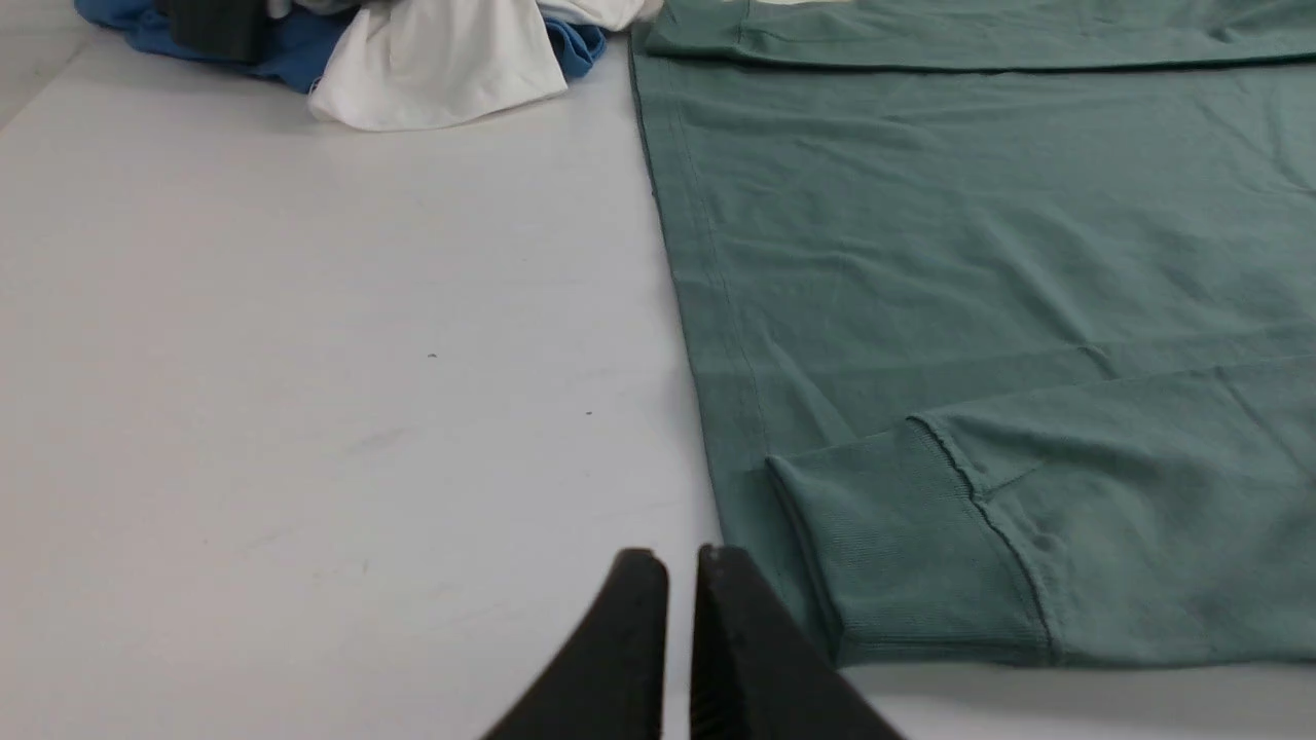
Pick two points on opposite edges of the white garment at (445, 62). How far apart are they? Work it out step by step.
Real span ≈ 12.6 cm
Edges: (326, 68), (554, 57)
Apparent span = √((554 - 326)² + (68 - 57)²) = 228 px
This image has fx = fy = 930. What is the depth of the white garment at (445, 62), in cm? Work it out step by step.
Distance from the camera = focal length · real span / apparent span = 930 · 12.6 / 228 = 51.4 cm
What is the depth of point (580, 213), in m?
0.445
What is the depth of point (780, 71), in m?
0.576
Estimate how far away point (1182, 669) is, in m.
0.251
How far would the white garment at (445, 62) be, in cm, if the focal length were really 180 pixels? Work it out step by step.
Distance from the camera = focal length · real span / apparent span = 180 · 12.6 / 228 = 9.9 cm
